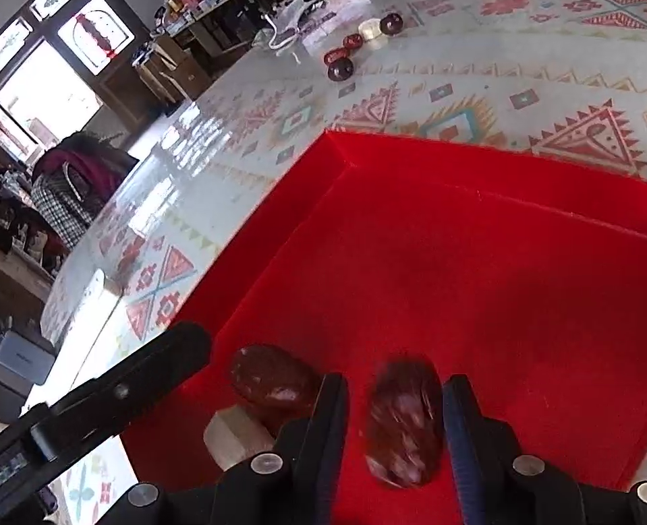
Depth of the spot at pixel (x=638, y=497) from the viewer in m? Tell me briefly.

Close to 0.053 m.

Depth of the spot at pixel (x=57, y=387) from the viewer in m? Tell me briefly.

Close to 0.360 m.

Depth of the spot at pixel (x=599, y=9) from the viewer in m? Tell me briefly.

Close to 0.251 m.

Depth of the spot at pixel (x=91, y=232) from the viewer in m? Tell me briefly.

Close to 0.634 m.

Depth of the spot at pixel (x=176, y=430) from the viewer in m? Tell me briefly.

Close to 0.233 m.

